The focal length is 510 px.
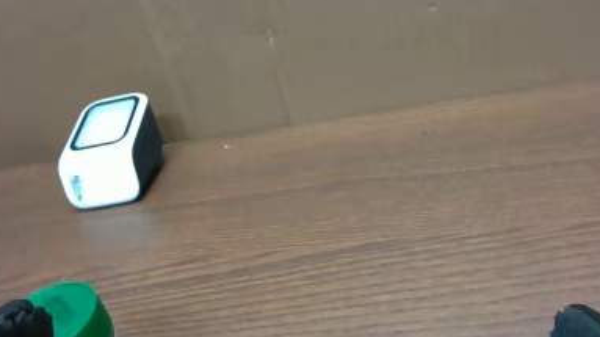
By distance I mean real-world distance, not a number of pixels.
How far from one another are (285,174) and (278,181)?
12mm

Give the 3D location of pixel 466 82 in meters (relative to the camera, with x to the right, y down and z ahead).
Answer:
(0.197, -0.102, 0.591)

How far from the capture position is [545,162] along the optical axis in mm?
447

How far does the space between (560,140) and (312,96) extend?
290 mm

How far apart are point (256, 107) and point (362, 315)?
37.3 centimetres

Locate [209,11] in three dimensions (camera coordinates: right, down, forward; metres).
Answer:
(-0.109, -0.189, 0.605)

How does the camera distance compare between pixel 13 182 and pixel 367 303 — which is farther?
pixel 13 182

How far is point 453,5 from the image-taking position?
54.9 centimetres

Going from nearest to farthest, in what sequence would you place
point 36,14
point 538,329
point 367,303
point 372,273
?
point 538,329, point 367,303, point 372,273, point 36,14

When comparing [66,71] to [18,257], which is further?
[66,71]

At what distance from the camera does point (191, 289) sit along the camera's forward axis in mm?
415

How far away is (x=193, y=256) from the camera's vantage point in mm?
457

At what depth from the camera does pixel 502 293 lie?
33.3cm

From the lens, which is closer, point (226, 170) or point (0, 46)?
point (226, 170)

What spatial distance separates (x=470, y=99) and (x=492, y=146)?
4.77 inches

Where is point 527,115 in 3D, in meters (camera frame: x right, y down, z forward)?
(0.241, -0.057, 0.530)

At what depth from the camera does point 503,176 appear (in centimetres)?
44.7

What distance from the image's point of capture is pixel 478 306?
0.33 meters

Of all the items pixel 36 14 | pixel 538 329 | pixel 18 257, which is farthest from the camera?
pixel 36 14

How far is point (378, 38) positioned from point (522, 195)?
258 mm

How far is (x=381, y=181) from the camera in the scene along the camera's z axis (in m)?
0.49

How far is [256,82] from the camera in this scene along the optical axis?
641 mm

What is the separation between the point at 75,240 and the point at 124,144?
0.11m
